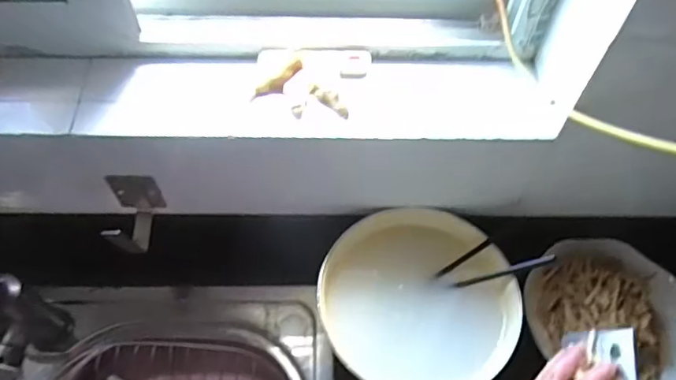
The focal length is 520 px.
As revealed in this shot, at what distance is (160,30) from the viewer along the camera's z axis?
520 mm

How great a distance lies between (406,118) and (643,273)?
344 millimetres

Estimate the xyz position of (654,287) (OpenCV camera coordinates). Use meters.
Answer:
(0.360, 0.111, 0.597)

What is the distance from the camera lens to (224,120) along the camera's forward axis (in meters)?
0.496

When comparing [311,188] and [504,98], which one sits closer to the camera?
[504,98]

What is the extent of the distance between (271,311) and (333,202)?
15.2cm

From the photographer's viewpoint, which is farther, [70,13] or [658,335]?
[658,335]

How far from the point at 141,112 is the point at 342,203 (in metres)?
0.258

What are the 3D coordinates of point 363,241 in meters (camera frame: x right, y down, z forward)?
(0.028, 0.056, 0.570)

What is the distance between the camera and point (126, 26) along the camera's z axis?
503mm

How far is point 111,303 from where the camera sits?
2.130 feet

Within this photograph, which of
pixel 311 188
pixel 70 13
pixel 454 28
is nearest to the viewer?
pixel 70 13

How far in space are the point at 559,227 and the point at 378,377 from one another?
35.0cm

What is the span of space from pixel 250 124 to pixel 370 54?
14.1cm

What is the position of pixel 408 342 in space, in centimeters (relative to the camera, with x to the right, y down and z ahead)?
(7.1, 15.4, 52.8)

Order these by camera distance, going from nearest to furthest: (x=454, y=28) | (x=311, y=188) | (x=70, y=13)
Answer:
(x=70, y=13)
(x=454, y=28)
(x=311, y=188)

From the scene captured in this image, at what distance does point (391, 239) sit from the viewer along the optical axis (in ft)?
1.890

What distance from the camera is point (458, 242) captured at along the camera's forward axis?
573 mm

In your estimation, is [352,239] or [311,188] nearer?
[352,239]

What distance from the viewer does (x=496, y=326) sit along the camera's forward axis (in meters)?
0.538

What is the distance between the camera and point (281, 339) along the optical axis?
2.001 feet

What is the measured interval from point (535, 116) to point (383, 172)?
201mm

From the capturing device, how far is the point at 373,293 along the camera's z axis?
555 mm
